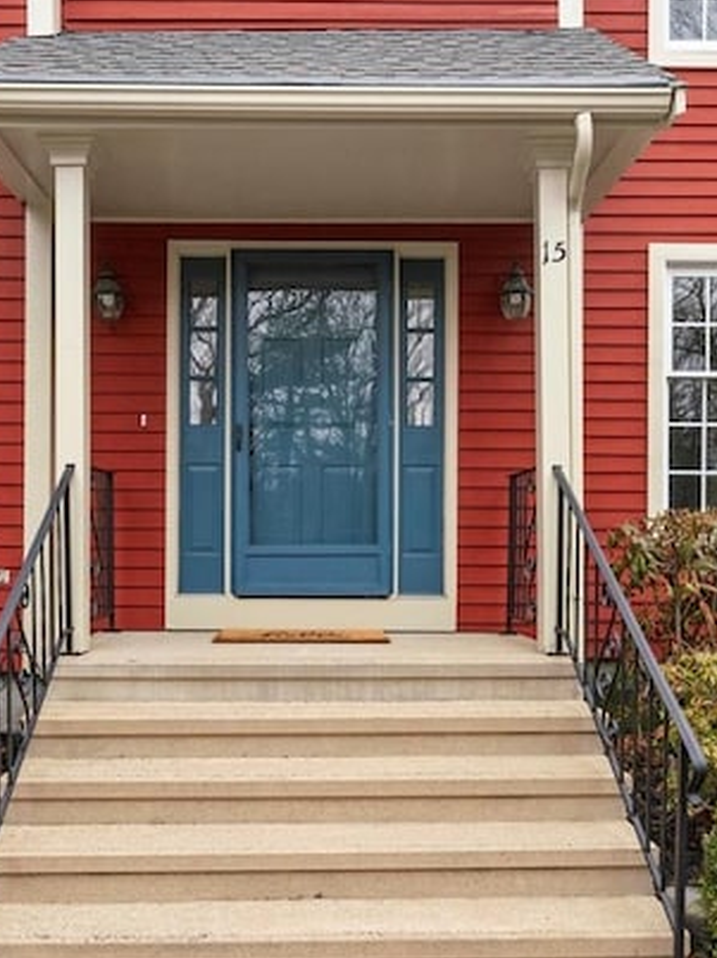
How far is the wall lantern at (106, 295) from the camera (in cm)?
557.0
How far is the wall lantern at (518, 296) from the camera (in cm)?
562.5
